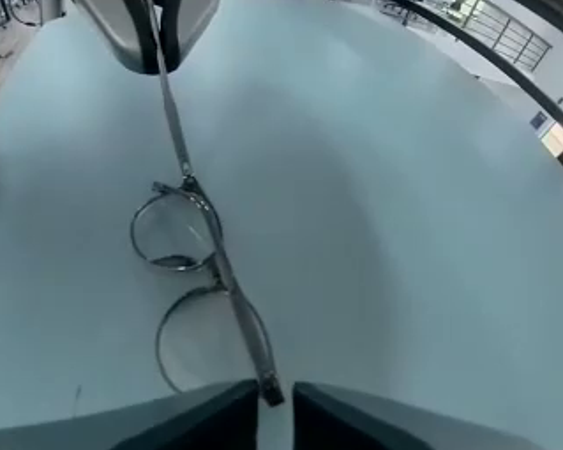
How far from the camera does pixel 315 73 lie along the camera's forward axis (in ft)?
1.037

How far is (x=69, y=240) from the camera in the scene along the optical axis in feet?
0.495

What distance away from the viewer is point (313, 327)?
0.478 ft

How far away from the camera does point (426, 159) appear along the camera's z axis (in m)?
0.251

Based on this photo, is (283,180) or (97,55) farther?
(97,55)

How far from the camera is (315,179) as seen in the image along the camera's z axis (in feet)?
0.690

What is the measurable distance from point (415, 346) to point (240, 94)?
0.274 m

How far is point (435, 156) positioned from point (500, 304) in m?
0.162

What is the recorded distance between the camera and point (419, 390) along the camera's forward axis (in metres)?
0.130

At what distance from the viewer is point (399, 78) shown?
0.356 metres

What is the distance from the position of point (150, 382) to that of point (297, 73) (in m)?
0.341

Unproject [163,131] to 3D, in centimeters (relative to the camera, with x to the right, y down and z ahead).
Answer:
(-10.1, -8.2, 21.6)

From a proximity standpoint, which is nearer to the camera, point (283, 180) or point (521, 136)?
point (283, 180)

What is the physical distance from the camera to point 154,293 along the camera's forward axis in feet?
0.472

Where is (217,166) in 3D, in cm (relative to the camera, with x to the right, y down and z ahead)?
(-4.9, -4.6, 20.3)

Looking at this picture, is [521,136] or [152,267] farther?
[521,136]

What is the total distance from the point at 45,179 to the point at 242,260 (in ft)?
0.583

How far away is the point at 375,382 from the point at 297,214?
0.120 m

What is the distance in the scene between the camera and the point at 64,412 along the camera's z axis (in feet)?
0.319

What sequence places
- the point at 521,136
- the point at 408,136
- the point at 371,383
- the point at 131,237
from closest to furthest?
the point at 371,383 → the point at 131,237 → the point at 408,136 → the point at 521,136

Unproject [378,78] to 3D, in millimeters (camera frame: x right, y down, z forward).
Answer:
(134, -207, 341)

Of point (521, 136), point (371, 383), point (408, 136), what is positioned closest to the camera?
point (371, 383)
